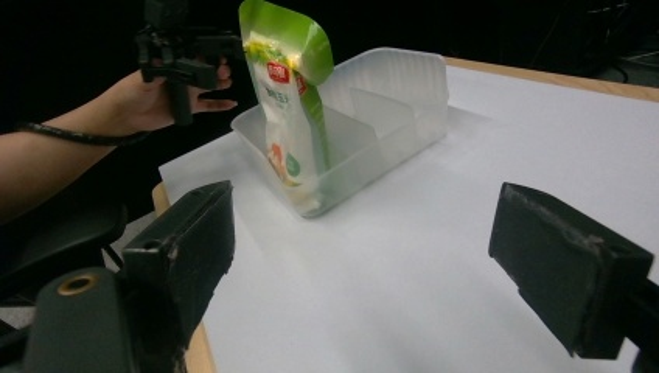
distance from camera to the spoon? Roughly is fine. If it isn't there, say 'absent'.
absent
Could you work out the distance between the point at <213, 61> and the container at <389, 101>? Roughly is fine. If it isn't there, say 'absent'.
roughly 22 cm
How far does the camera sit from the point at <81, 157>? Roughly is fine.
roughly 41 cm
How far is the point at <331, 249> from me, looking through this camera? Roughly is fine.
roughly 32 cm
